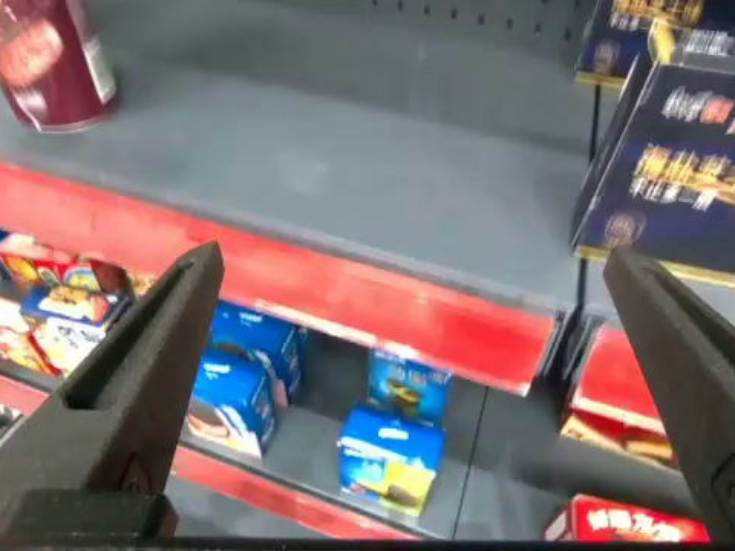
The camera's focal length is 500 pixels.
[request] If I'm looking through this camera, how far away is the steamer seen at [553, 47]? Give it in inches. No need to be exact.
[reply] This photo doesn't show any steamer.
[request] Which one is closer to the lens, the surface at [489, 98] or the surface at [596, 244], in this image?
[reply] The surface at [596, 244].
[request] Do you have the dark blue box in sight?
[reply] Yep.
